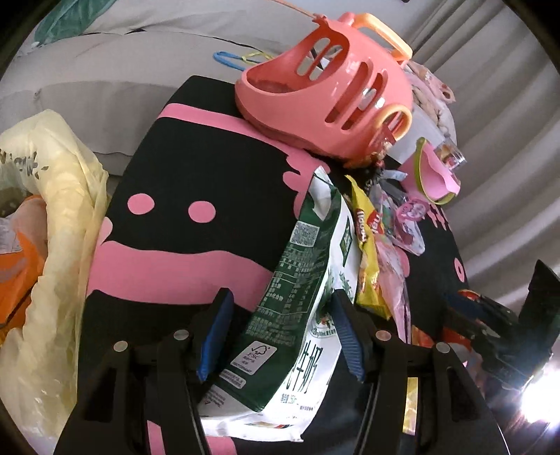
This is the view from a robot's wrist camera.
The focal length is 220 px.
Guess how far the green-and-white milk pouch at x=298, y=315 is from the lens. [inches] 4.0
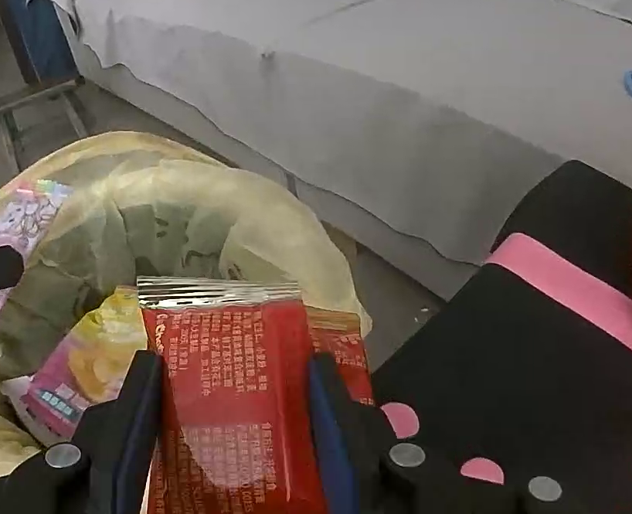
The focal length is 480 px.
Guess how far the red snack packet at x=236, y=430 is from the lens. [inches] 4.1
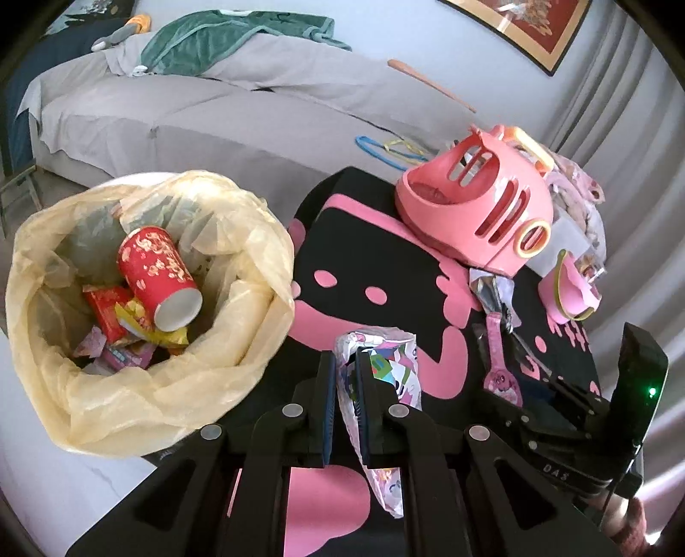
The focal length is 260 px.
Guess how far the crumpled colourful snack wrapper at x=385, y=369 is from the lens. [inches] 5.1
